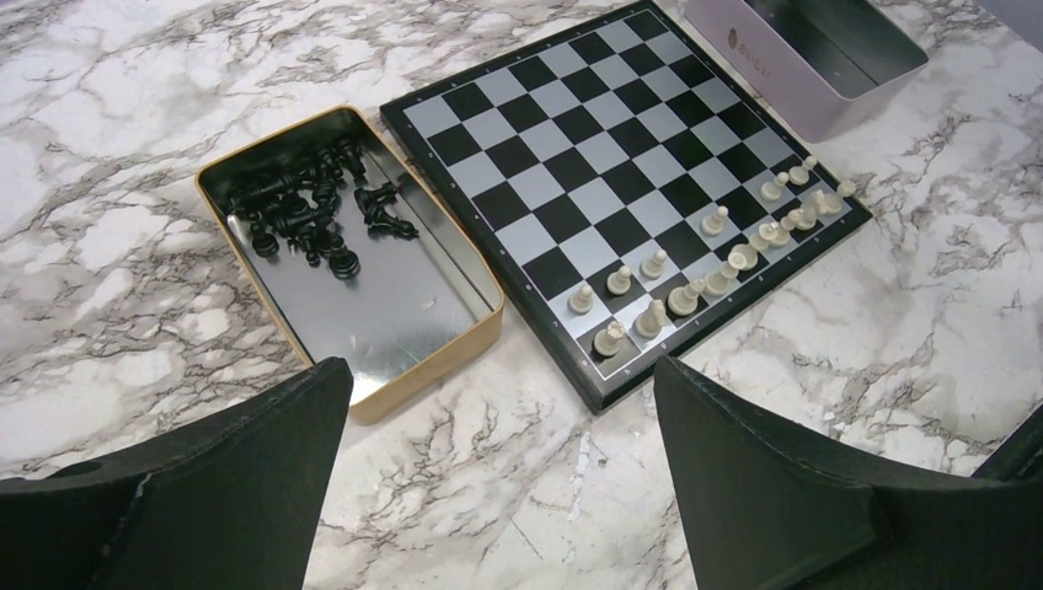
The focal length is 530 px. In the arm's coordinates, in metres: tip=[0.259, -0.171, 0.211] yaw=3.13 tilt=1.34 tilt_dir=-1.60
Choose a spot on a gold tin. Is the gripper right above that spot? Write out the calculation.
Gold tin: at (424, 363)
Going straight down, the gripper lands at: (480, 478)
Gap right in the picture ≈ -0.035 m
Gap up in the picture ≈ 0.055 m
Picture right, in the arm's axes = (cos(yaw), sin(yaw)) = (cos(3.13), sin(3.13)) = (-1.000, 0.012)
Picture up, in the arm's axes = (-sin(yaw), cos(yaw)) = (-0.012, -1.000)
Move = gap right * picture right + gap up * picture up = -0.035 * (-1.000, 0.012) + 0.055 * (-0.012, -1.000) = (0.034, -0.055) m
New position = tip + move = (0.259, -0.171) + (0.034, -0.055) = (0.293, -0.226) m
Length of the move = sqrt(0.034^2 + (-0.055)^2) = 0.065 m
Lined up (within 0.02 m)? 0.065 >= 0.02, so no
